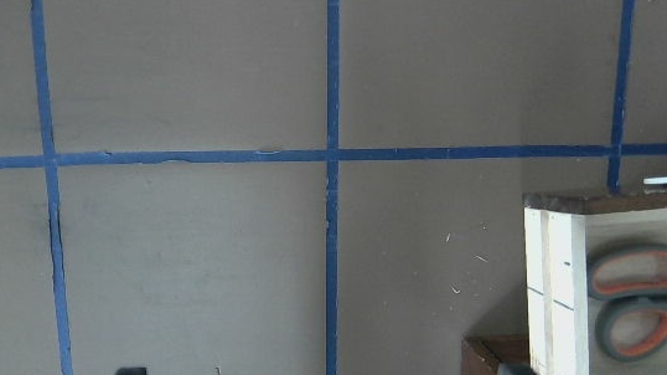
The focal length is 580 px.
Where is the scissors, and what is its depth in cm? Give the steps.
Position in the image: (627, 278)
Edge pixels: (627, 247), (627, 360)
Span in the image = 360 − 247 = 113 px
True span ≈ 7.6 cm
Distance = focal length × true span / span in the image = 580 × 7.6 / 113 = 39.0 cm
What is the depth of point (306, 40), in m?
0.474
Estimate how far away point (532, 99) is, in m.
0.483
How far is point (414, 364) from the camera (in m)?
0.524
